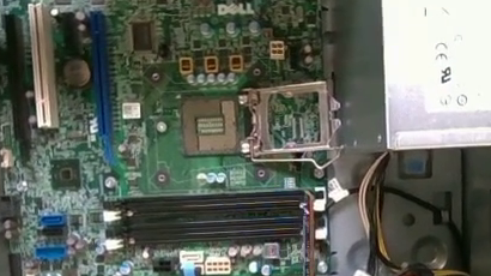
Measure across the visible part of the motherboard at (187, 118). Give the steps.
Physical span ≈ 24.6 cm
Edges: (0, 127), (331, 112)
Span in the image = √((331 − 0)² + (127 − 112)²) = 331 px
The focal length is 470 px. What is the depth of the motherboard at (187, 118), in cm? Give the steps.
Depth = focal length × physical span ÷ span in the image = 470 × 24.6 ÷ 331 = 34.9 cm
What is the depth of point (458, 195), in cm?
37.4
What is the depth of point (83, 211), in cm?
36.0
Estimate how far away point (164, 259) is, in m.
0.35
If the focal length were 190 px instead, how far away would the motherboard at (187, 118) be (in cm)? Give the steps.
Depth = focal length × physical span ÷ span in the image = 190 × 24.6 ÷ 331 = 14.1 cm
